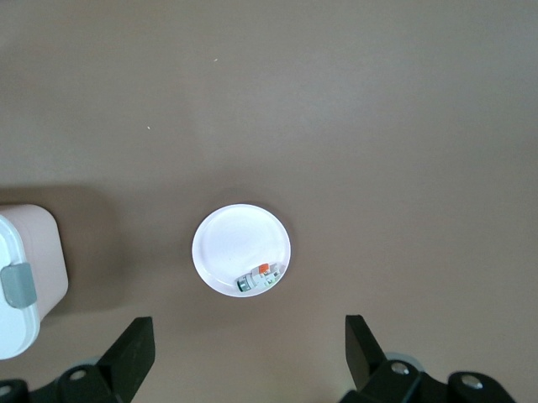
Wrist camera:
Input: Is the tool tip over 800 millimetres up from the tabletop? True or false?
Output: false
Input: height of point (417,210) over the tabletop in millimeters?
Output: approximately 0 millimetres
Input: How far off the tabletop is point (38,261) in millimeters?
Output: approximately 93 millimetres
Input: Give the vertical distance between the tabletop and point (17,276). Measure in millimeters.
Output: approximately 158 millimetres
